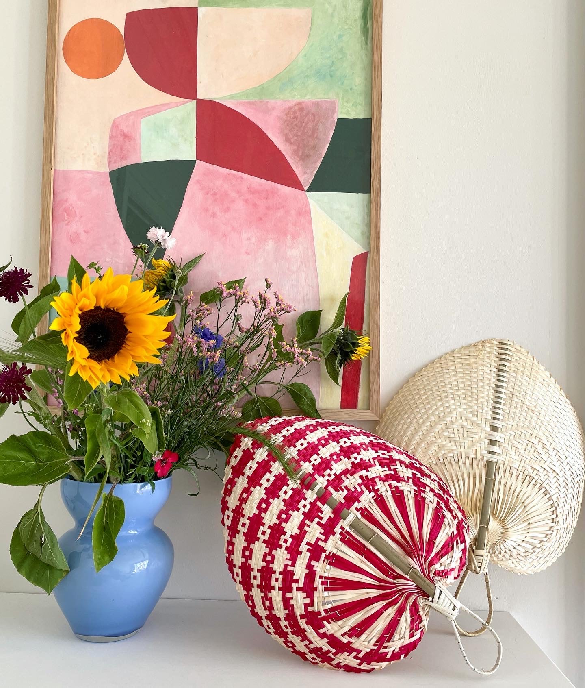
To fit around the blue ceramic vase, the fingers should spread 13.9 centimetres.
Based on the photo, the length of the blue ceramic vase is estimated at 20.5 centimetres.
